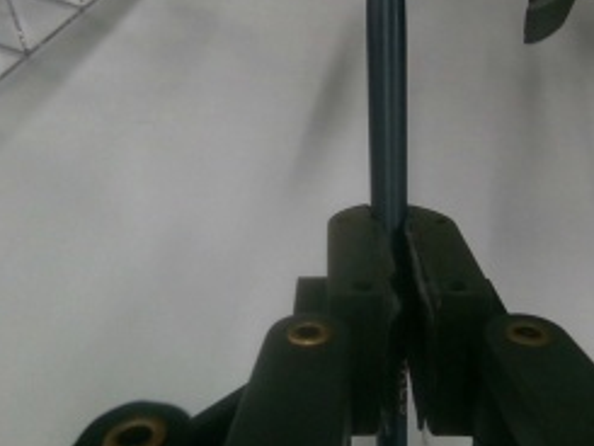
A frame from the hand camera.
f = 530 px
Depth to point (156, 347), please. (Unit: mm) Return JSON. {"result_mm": 166}
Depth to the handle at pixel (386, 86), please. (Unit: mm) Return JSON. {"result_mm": 88}
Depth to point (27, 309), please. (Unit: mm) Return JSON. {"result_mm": 170}
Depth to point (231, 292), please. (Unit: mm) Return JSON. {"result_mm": 180}
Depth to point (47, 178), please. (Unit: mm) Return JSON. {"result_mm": 201}
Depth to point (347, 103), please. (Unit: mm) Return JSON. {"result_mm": 245}
